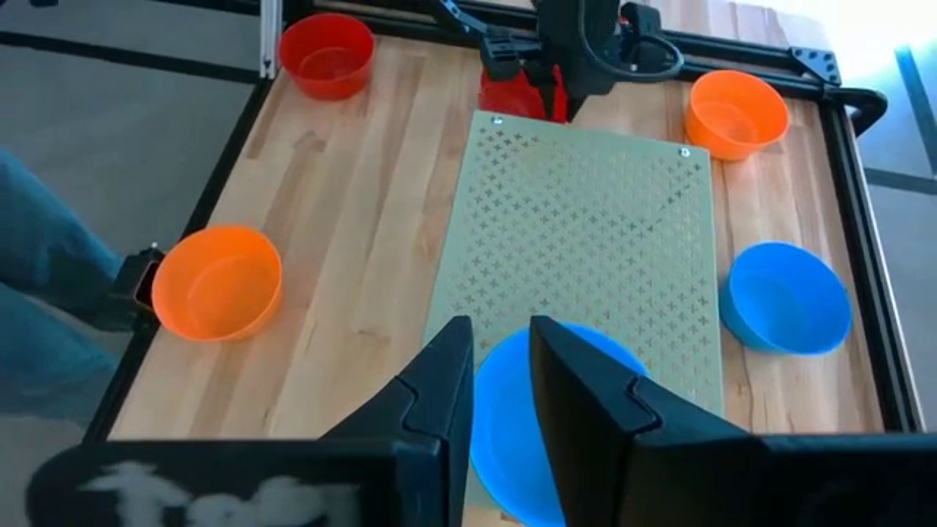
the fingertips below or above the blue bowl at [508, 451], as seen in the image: Above.
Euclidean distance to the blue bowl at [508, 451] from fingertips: 18.4 cm.
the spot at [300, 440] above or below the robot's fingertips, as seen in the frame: Below.
